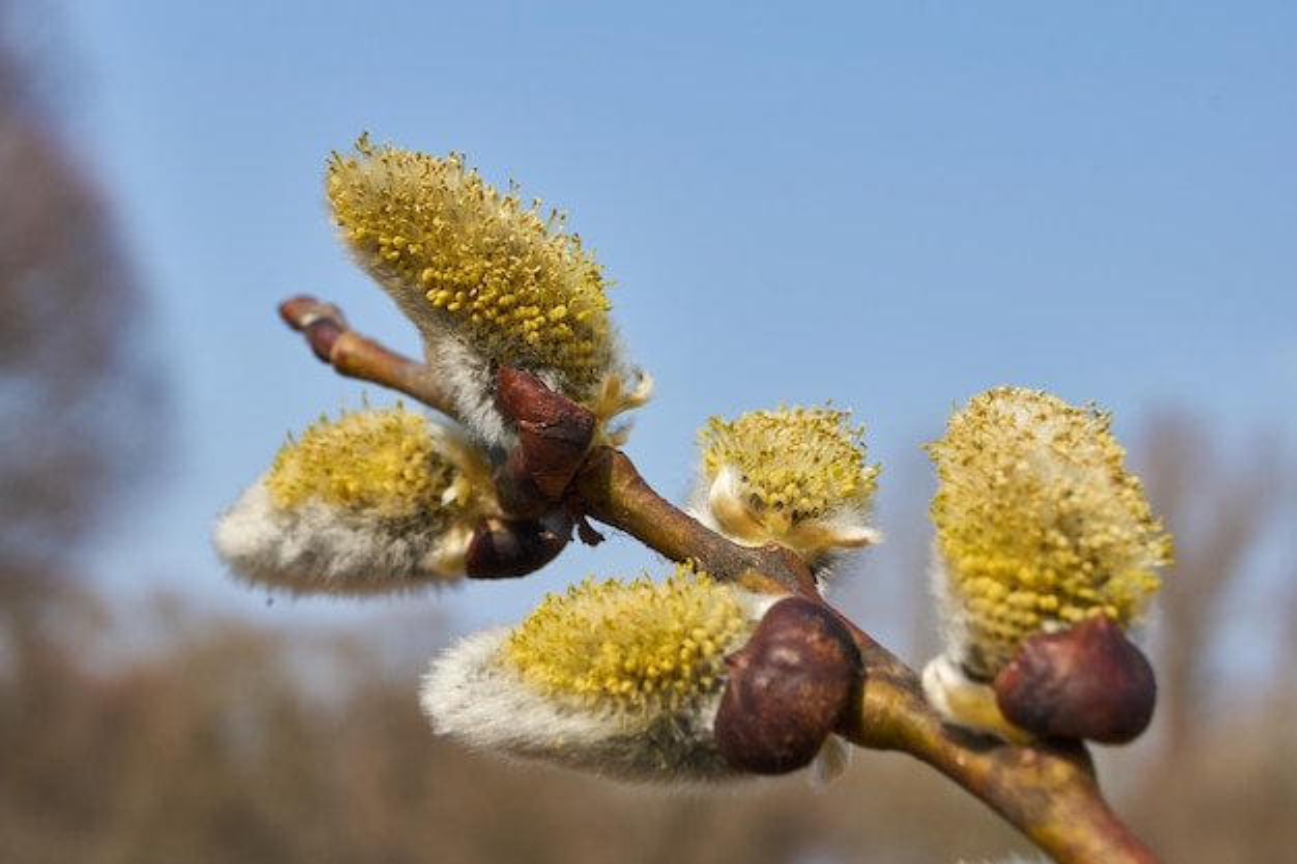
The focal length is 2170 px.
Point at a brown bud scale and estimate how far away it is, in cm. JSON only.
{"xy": [786, 688], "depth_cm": 14.1}
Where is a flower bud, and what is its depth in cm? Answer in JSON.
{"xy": [1041, 570], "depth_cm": 14.0}
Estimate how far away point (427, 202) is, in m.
0.168
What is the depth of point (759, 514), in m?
0.170
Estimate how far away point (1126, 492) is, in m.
0.146
